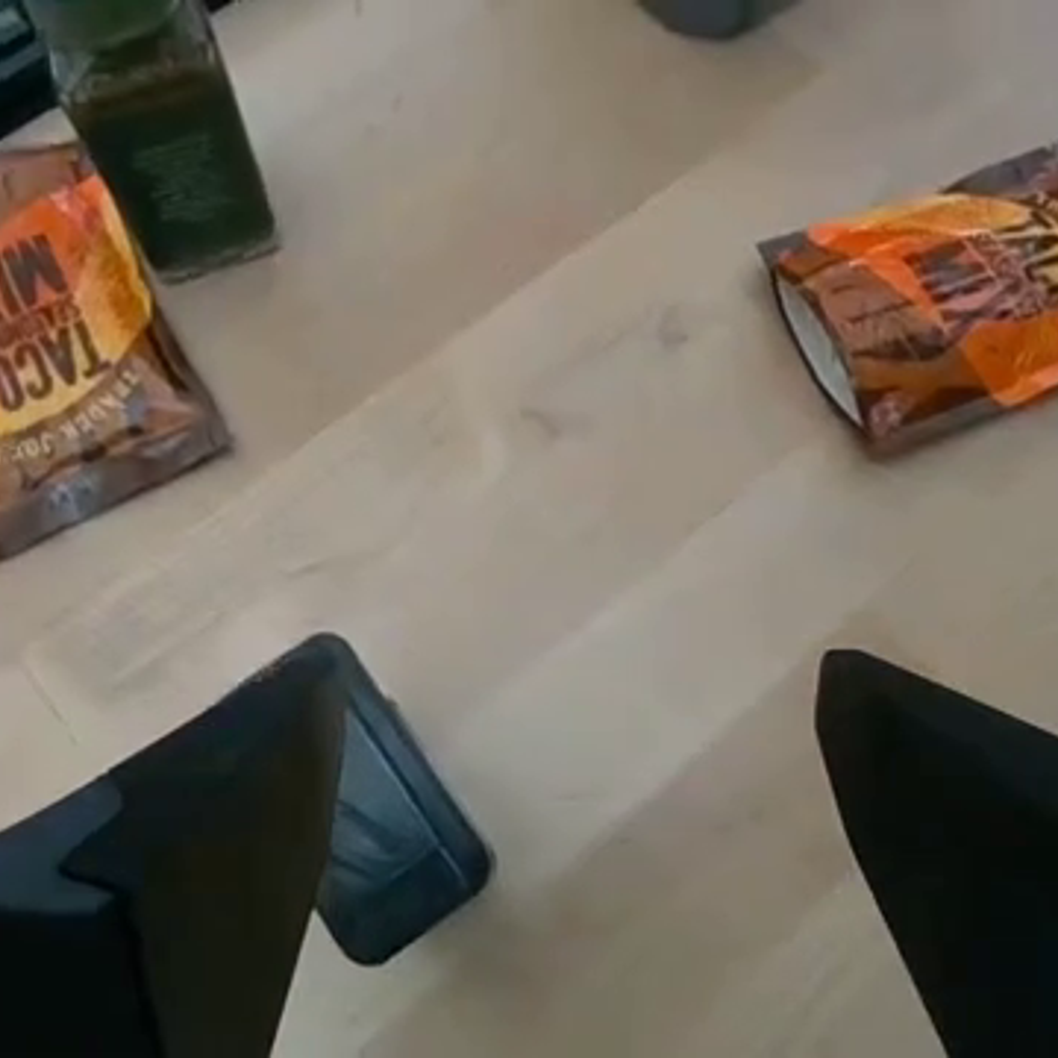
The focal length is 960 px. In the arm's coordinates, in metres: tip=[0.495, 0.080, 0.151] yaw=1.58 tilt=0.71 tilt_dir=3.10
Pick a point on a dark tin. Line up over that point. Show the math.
Dark tin: pixel (389, 847)
Spot straight below the gripper: (499, 815)
Gap right in the image ~ -0.024 m
Gap up in the image ~ -0.013 m
Image right, in the arm's axes = (cos(yaw), sin(yaw)) = (cos(1.58), sin(1.58)) = (-0.009, 1.000)
Image up, in the arm's axes = (-sin(yaw), cos(yaw)) = (-1.000, -0.009)
Move = gap right * image right + gap up * image up = -0.024 * (-0.009, 1.000) + (-0.013) * (-1.000, -0.009) = (0.013, -0.024) m
Target = tip + move = (0.495, 0.080) + (0.013, -0.024) = (0.508, 0.056) m
Distance to move = sqrt(0.013**2 + (-0.024)**2) = 0.027 m
Lined up already (within 0.02 m)? 0.027 >= 0.02, so no
